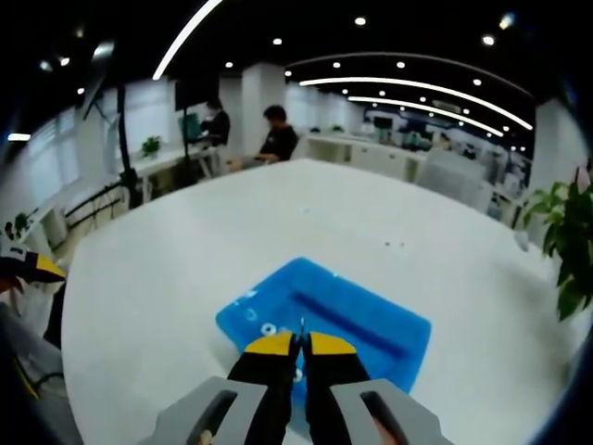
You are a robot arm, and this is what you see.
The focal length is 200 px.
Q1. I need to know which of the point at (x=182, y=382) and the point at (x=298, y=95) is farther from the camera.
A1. It would be the point at (x=298, y=95).

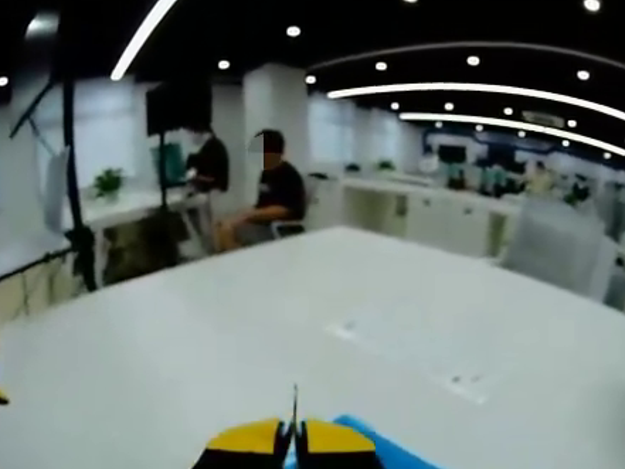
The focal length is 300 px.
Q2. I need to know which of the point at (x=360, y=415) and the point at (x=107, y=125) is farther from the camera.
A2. It would be the point at (x=107, y=125).

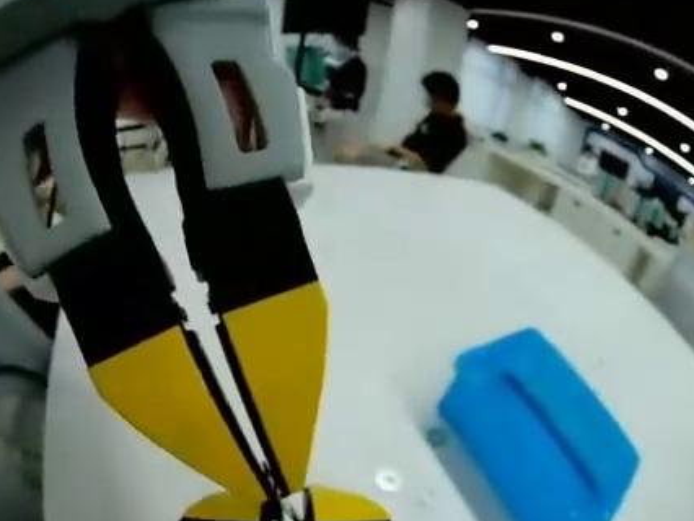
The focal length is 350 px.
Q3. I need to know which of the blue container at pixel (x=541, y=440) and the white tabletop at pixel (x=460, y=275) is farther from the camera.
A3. It would be the white tabletop.

